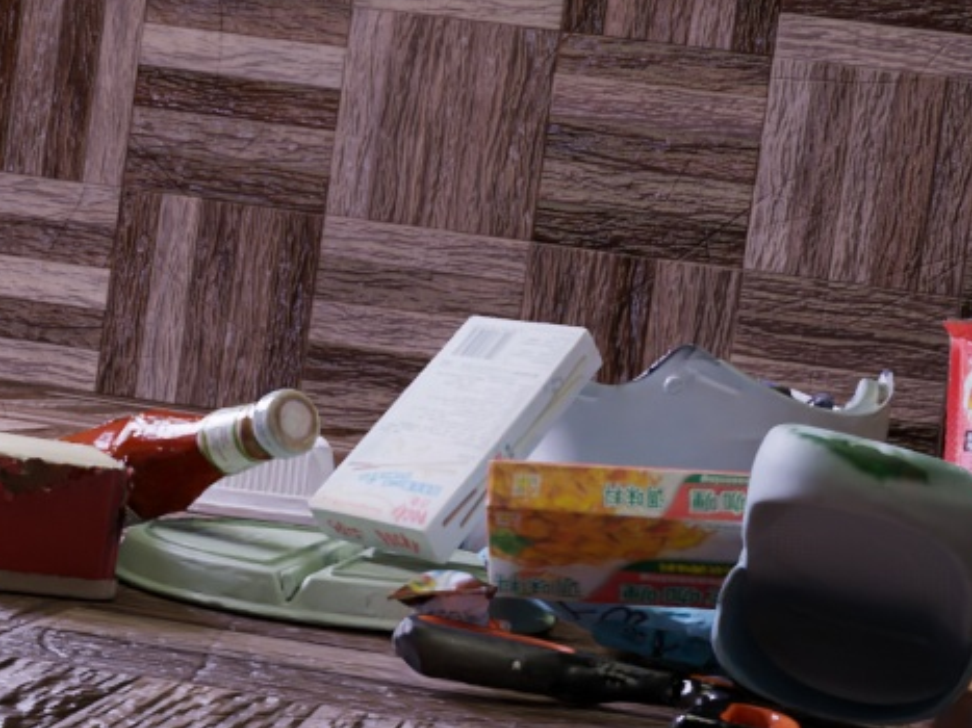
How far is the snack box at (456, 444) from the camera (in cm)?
99.9
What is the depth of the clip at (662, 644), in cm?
80.3
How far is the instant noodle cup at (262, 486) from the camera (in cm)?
140.5
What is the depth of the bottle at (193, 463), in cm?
101.0
